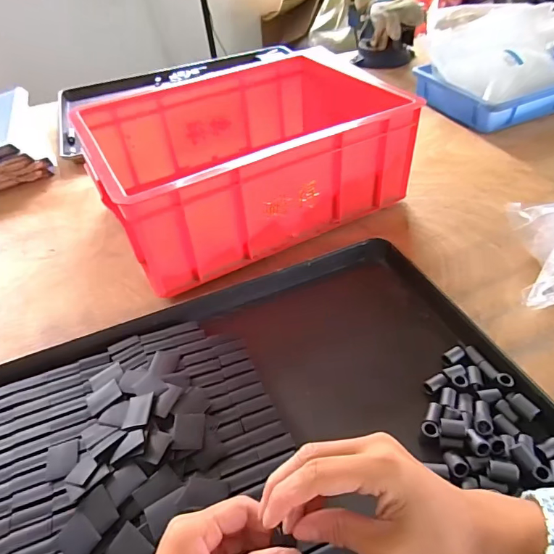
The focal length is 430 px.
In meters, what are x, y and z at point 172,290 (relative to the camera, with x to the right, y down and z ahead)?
(-0.127, 0.016, 0.526)

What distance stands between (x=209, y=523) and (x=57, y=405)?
22.6cm

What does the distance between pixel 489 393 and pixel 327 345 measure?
0.168 meters

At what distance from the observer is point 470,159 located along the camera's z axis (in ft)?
2.309

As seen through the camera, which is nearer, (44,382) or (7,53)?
(44,382)

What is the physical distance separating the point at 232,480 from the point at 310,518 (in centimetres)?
10.4

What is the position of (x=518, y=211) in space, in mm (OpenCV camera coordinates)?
(310, -84, 551)

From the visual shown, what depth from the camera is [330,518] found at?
26.6 cm

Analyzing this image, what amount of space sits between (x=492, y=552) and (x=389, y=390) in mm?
186

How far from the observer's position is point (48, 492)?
355 mm

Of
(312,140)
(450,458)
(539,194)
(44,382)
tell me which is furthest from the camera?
(539,194)

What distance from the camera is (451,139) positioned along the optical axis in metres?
0.753

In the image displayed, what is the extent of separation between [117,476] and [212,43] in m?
2.301

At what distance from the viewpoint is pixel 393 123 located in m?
0.537

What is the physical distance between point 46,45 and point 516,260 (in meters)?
2.607

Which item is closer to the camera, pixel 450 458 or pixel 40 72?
pixel 450 458

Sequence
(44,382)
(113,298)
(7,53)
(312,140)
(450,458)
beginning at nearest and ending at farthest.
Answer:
(450,458) < (44,382) < (312,140) < (113,298) < (7,53)

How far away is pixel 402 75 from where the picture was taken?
1026 mm

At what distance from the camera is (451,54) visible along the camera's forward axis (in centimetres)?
88.3

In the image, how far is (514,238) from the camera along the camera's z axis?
547 mm

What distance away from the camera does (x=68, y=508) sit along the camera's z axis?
13.57 inches

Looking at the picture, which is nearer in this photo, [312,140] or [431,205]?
[312,140]

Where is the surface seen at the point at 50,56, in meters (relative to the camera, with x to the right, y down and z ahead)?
(-1.220, -1.188, 2.311)
